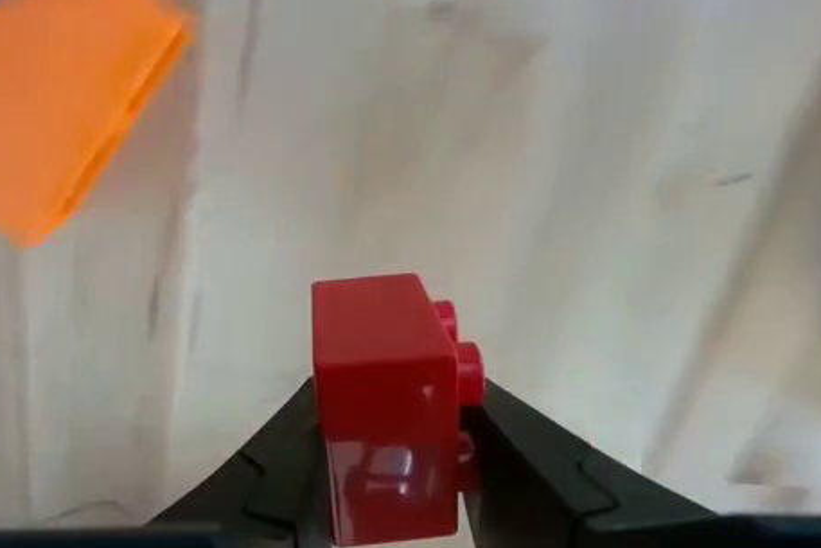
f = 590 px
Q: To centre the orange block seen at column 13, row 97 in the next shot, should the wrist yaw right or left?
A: Left
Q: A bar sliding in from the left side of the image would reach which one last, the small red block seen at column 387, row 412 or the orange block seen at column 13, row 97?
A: The small red block
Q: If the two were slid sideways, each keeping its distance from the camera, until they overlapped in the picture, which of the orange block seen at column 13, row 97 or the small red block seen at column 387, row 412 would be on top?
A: The small red block
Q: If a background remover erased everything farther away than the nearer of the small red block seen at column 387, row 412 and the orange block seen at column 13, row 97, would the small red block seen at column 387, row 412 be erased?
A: No
